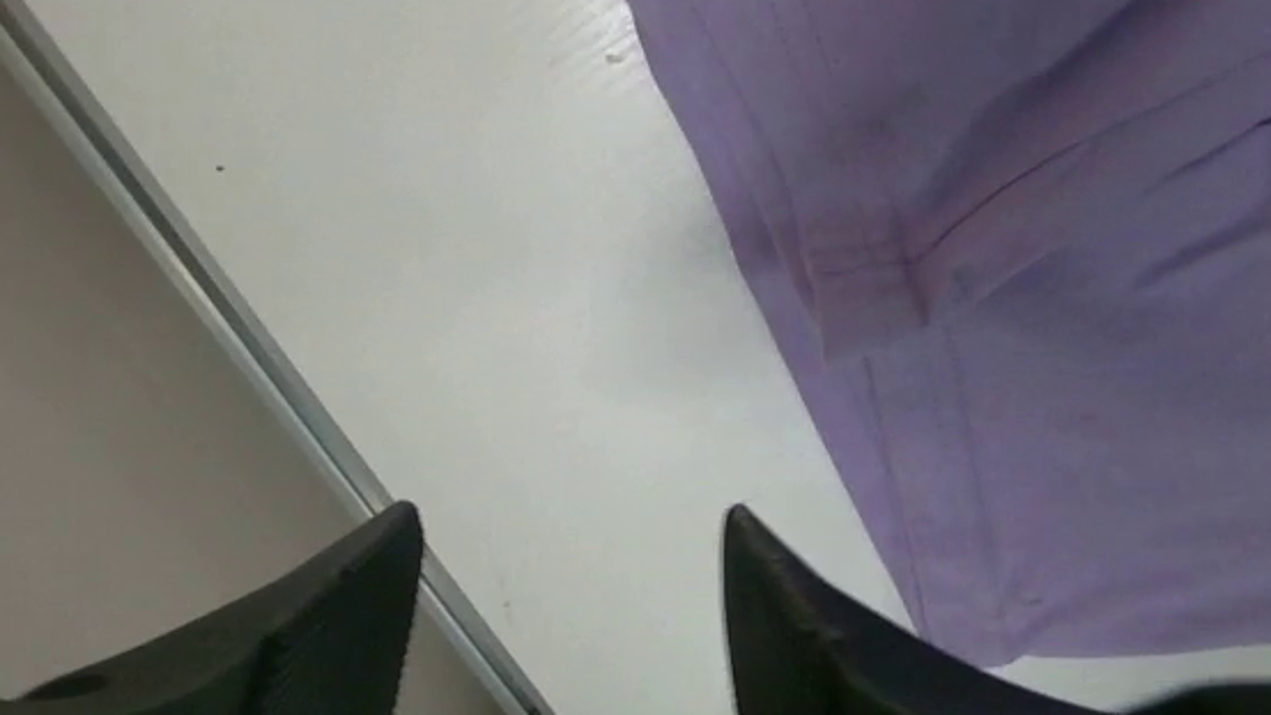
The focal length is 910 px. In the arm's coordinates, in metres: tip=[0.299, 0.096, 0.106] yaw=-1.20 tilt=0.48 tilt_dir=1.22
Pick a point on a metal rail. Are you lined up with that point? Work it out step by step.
Metal rail: at (256, 336)
Where the gripper would land: (723, 289)
Gap right in the picture: about -0.159 m
Gap up in the picture: about -0.047 m
Picture right, in the arm's axes = (cos(yaw), sin(yaw)) = (cos(-1.20), sin(-1.20)) = (0.362, -0.932)
Picture up, in the arm's axes = (-sin(yaw), cos(yaw)) = (0.932, 0.362)
Move = gap right * picture right + gap up * picture up = -0.159 * (0.362, -0.932) + (-0.047) * (0.932, 0.362) = (-0.101, 0.131) m
Goal = tip + move = (0.299, 0.096) + (-0.101, 0.131) = (0.198, 0.227) m
Distance to move = sqrt((-0.101)^2 + 0.131^2) = 0.165 m
Lined up (within 0.02 m)? 0.165 >= 0.02, so no
